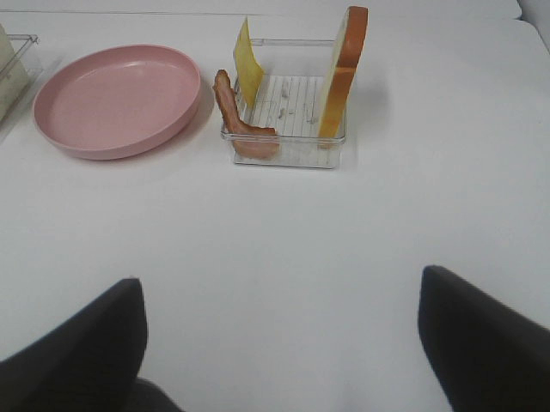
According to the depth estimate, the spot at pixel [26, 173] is 20 in from the camera.
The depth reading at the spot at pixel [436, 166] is 19 in.
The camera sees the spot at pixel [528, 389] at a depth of 3 in.
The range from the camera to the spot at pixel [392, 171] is 19 in.
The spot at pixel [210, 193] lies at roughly 18 in from the camera.
